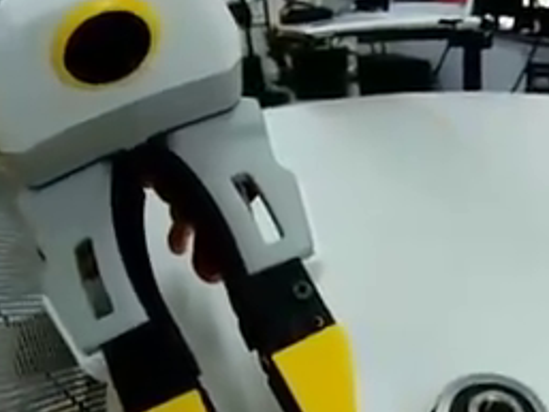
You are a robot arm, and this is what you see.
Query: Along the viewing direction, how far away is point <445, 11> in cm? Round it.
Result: 65 centimetres
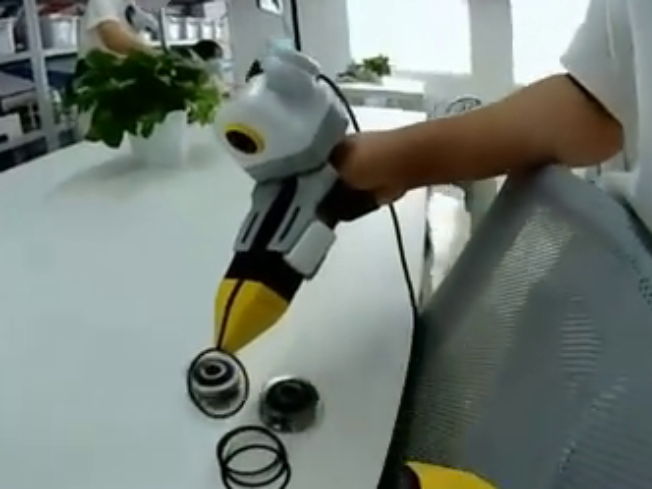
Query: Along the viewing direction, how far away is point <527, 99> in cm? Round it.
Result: 31 centimetres
